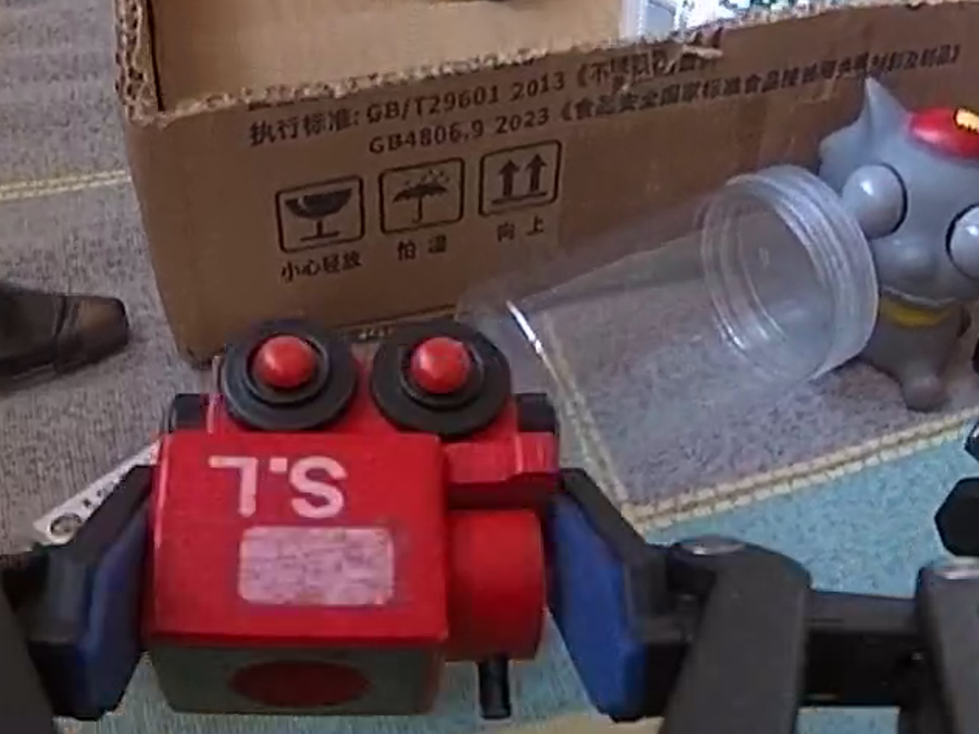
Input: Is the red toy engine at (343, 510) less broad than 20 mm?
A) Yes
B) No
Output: B
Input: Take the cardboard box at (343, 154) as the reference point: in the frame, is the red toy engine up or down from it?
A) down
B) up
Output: A
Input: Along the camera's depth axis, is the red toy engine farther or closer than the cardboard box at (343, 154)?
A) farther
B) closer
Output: B
